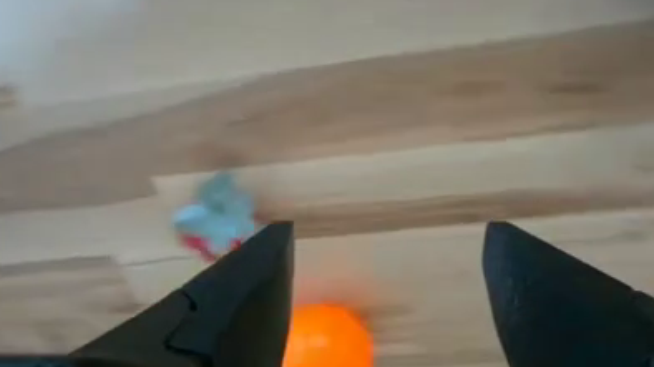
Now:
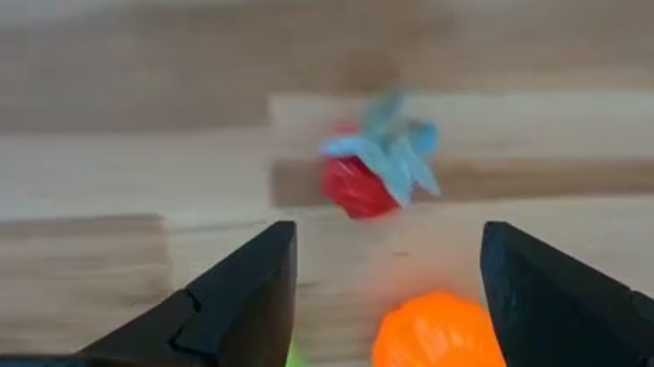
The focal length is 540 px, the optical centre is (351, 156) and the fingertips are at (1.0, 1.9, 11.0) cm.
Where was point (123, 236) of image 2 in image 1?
[95, 269]
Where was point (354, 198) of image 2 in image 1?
[195, 249]
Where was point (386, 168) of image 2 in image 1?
[217, 226]
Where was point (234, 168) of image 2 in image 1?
[142, 224]
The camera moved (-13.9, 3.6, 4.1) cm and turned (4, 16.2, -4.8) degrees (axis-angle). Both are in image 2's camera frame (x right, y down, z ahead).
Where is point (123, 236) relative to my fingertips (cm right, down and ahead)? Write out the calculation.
In image 1: (95, 269)
Lens distortion: small
Corrected for the turn = (95, 269) rotated by (-4, -16.2, 4.8) degrees = (-149, 303)
Shift in x = -149 − 123 = -272 px
Pixels from centre = -149 − 351 = -500 px
Depth = (focal length × move right − pixels from centre × move ahead) / shift = (540 × (-13.9) − (-500) × 4.1) / (-272) = (-7506 − (-2050)) / (-272) = -5456 / (-272) = 20.1 cm
Right of the camera = (x − centre x) × depth / focal length = (123 − 351) × 20.1 / 540 = -8.5 cm
Down from the camera = (y − centre y) × depth / focal length = (236 − 156) × 20.1 / 540 = 3.0 cm
Offset = (right, down, depth) − fingertips = (-8.5, 3.0, 20.1) − (1.0, 1.9, 11.0) = (-9.5, 1.1, 9.1) cm
If I closed now, would that point be between the fingertips? no
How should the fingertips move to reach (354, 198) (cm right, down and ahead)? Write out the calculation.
In image 1: (195, 249)
Lens distortion: small
Corrected for the turn = (195, 249) rotated by (-4, -16.2, 4.8) degrees = (-5, 282)
Shift in x = -5 − 354 = -359 px
Pixels from centre = -5 − 351 = -356 px
Depth = (focal length × move right − pixels from centre × move ahead) / shift = (540 × (-13.9) − (-356) × 4.1) / (-359) = (-7506 − (-1459.6)) / (-359) = -6046.4 / (-359) = 16.8 cm
Right of the camera = (x − centre x) × depth / focal length = (354 − 351) × 16.8 / 540 = 0.1 cm
Down from the camera = (y − centre y) × depth / focal length = (198 − 156) × 16.8 / 540 = 1.3 cm
Offset = (right, down, depth) − fingertips = (0.1, 1.3, 16.8) − (1.0, 1.9, 11.0) = (-0.9, -0.6, 5.8) cm
If I closed now, would that point be between the fingertips? no
